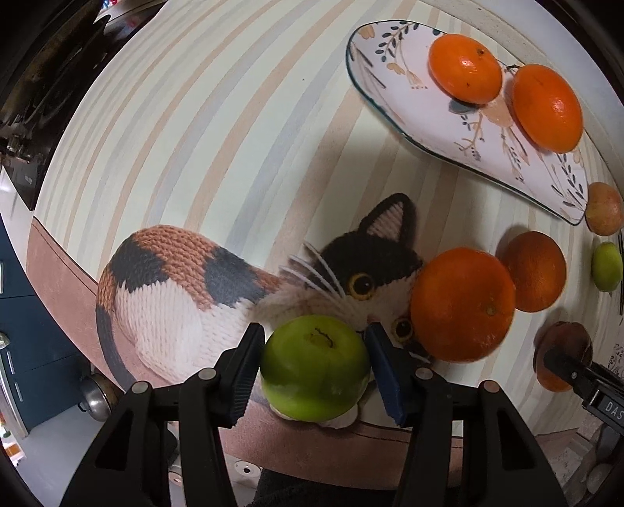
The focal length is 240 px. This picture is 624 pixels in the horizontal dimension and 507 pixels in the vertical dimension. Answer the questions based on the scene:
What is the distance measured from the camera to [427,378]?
6.7 centimetres

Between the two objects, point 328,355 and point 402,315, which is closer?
point 328,355

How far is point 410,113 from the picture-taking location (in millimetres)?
143

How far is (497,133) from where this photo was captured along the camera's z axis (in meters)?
0.140

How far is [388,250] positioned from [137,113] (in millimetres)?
267

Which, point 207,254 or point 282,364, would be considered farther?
point 207,254

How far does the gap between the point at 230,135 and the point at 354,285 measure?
14.0cm

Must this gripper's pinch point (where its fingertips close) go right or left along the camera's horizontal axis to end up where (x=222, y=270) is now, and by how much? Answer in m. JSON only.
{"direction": "left", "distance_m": 0.058}

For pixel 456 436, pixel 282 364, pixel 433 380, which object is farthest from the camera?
pixel 456 436

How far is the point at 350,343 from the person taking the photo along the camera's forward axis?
0.313 ft

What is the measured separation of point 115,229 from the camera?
152 mm

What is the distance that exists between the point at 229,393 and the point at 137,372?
147 mm

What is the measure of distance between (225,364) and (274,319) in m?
0.064

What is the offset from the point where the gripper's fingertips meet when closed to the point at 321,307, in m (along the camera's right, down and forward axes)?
(0.005, -0.009, 0.013)

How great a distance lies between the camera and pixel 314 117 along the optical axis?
0.496ft

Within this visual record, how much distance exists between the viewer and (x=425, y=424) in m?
0.048

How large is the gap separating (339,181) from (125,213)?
0.176 metres

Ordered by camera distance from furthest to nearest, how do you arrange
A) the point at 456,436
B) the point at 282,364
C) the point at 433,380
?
the point at 456,436 → the point at 282,364 → the point at 433,380

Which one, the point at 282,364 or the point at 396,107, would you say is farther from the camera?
the point at 396,107

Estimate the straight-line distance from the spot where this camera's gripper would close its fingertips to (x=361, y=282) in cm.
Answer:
4.0

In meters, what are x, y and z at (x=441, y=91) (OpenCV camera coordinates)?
(0.109, -0.147, 0.142)

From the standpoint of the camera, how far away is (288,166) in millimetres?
151

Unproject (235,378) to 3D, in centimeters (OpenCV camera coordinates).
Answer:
(-2.7, 3.9, 7.2)

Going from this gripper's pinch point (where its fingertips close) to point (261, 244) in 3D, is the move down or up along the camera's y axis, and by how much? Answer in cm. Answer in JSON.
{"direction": "up", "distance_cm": 4.7}

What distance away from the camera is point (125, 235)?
151mm

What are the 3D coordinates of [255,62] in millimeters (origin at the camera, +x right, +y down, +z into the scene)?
(-52, -181, 153)

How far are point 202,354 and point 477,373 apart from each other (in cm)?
20.9
